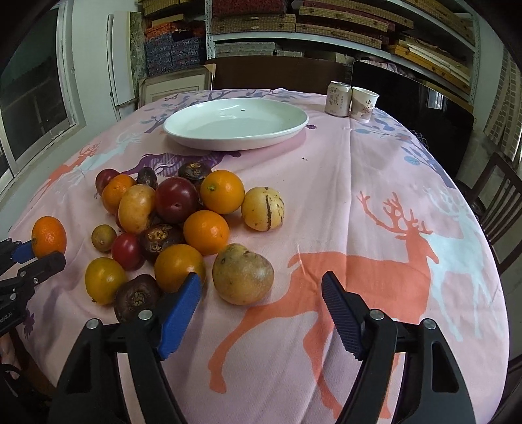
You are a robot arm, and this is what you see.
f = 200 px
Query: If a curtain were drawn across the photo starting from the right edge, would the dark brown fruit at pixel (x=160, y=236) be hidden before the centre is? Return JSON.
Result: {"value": "no"}
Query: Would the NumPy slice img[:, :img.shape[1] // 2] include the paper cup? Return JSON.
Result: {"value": "no"}
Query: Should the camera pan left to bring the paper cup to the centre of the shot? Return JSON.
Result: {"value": "no"}
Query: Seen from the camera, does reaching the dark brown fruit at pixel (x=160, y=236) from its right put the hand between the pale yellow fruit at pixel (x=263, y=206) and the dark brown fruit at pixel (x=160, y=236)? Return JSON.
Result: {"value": "yes"}
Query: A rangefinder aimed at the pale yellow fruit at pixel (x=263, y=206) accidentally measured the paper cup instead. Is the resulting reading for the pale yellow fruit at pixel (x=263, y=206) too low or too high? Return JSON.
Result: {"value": "too high"}
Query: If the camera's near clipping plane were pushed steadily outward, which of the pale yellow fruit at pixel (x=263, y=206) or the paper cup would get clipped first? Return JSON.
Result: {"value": "the pale yellow fruit"}
